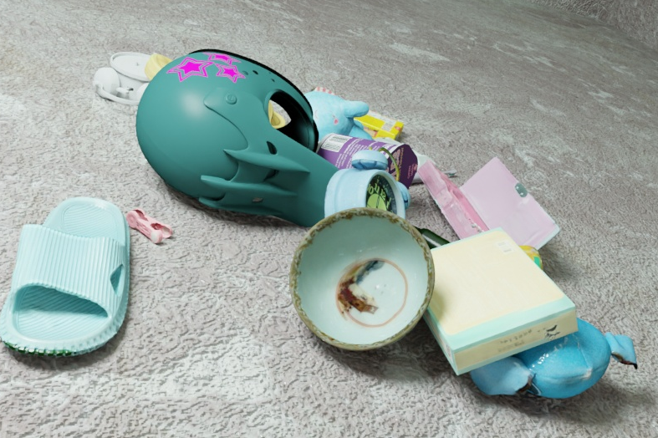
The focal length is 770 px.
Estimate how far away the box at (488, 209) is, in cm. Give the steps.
Opposite edges: (418, 168), (559, 229)
Physical span across the view ~ 23.3 cm
Span in the image = sqrt((559 - 418)**2 + (229 - 168)**2) = 154 px
Depth = focal length * physical span / span in the image = 770 * 23.3 / 154 = 116.5 cm
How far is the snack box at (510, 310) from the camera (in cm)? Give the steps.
Opposite edges: (428, 328), (553, 281)
Physical span across the view ~ 15.4 cm
Span in the image = sqrt((553 - 428)**2 + (328 - 281)**2) = 134 px
Depth = focal length * physical span / span in the image = 770 * 15.4 / 134 = 88.5 cm
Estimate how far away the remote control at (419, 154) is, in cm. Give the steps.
Opposite edges: (377, 137), (421, 175)
Physical span across the view ~ 10.2 cm
Span in the image = sqrt((421 - 377)**2 + (175 - 137)**2) = 58 px
Depth = focal length * physical span / span in the image = 770 * 10.2 / 58 = 135.4 cm
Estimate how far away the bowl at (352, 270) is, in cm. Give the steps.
Opposite edges: (289, 276), (434, 276)
Physical span across the view ~ 16.4 cm
Span in the image = 434 - 289 = 145 px
Depth = focal length * physical span / span in the image = 770 * 16.4 / 145 = 87.1 cm
